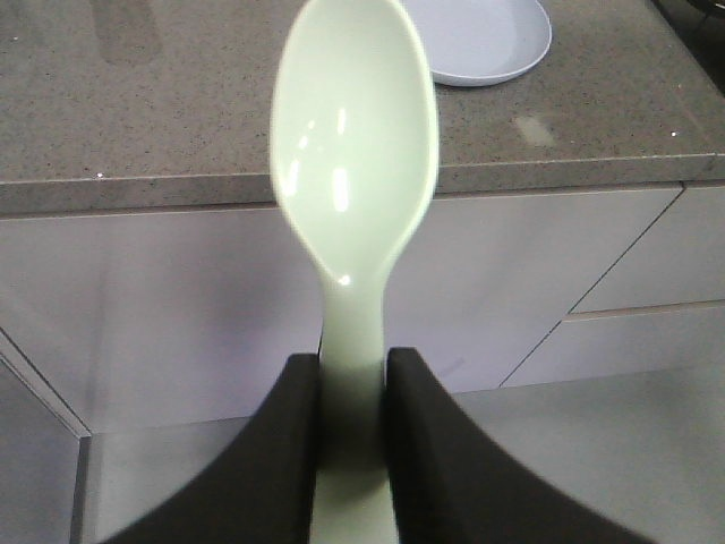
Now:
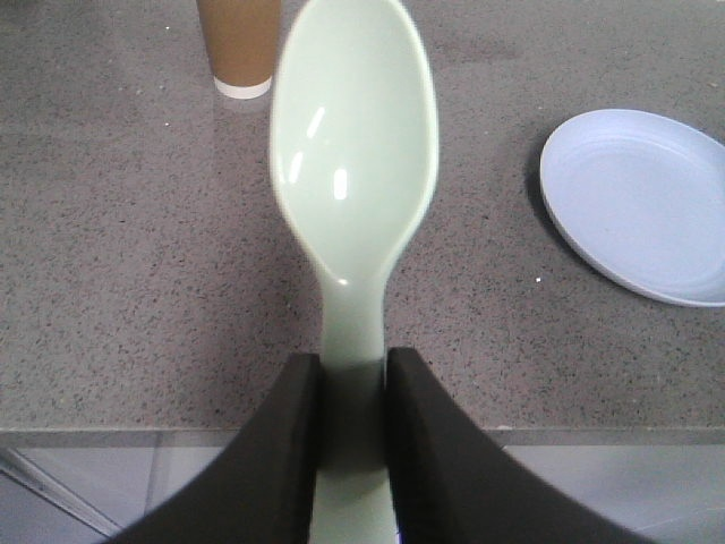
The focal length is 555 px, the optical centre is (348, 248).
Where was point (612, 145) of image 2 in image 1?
out of view
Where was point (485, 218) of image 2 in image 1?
hidden
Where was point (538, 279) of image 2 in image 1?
hidden
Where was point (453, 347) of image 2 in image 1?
hidden
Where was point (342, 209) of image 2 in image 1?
moved
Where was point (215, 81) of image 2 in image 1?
out of view
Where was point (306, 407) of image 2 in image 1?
on the gripper
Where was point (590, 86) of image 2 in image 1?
out of view
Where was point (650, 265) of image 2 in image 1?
[443, 64]
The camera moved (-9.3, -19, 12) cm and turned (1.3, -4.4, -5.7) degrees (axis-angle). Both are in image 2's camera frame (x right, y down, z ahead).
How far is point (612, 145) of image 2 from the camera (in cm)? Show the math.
In image 1: out of view, so can't triangulate
Estimated depth: about 56.5 cm
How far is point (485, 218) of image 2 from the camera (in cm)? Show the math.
In image 1: hidden, so can't triangulate
Estimated depth: about 50.7 cm
